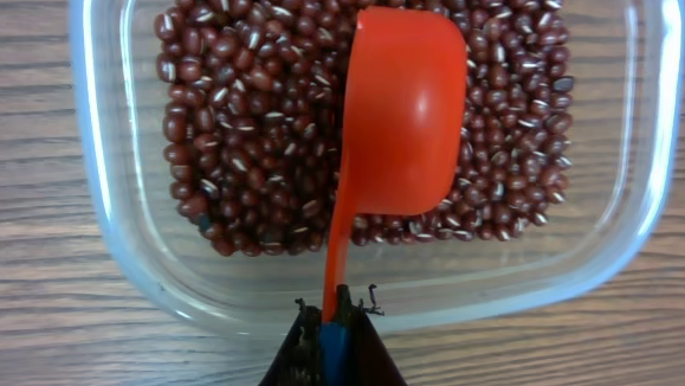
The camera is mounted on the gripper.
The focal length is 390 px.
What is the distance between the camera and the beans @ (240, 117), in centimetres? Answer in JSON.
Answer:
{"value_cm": 14.4}
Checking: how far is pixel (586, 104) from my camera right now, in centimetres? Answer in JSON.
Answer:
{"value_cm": 18.7}
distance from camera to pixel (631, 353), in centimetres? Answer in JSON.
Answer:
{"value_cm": 21.7}
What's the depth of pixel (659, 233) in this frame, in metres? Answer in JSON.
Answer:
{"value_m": 0.208}
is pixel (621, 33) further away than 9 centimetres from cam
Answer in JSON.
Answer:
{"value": true}
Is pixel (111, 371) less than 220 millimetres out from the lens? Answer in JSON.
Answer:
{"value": true}
